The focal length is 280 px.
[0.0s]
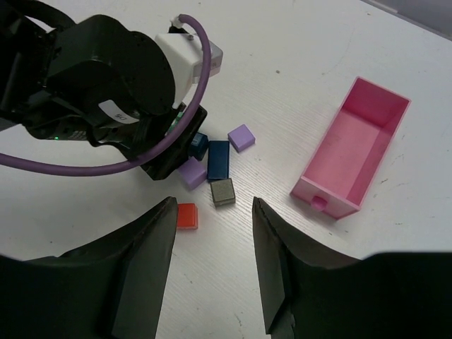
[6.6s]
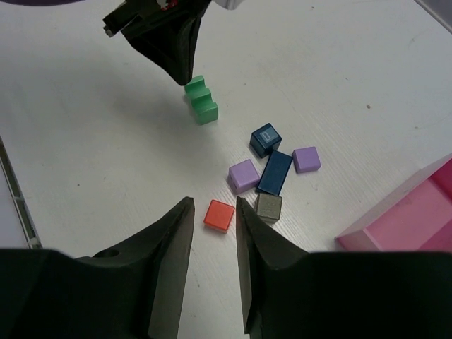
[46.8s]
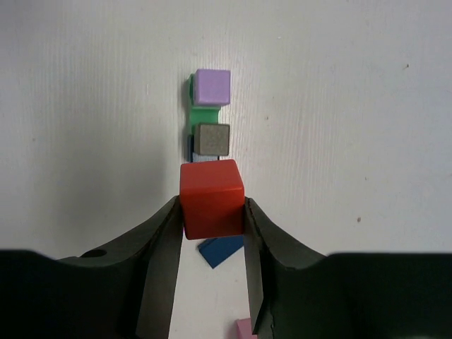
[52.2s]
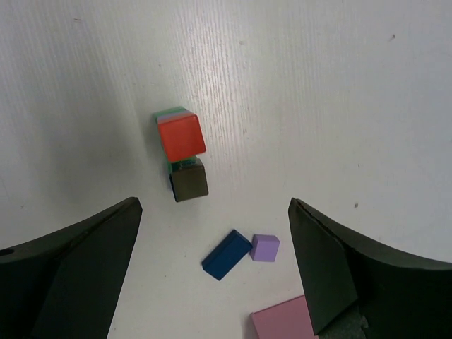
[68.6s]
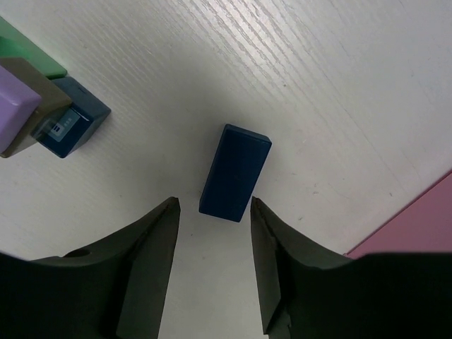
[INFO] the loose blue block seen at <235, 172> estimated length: 61 millimeters.
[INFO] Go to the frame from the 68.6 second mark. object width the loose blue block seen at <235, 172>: 31 millimeters.
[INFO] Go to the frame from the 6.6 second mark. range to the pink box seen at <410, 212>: 356 millimeters.
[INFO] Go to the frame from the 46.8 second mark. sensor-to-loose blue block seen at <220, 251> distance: 314 millimeters.
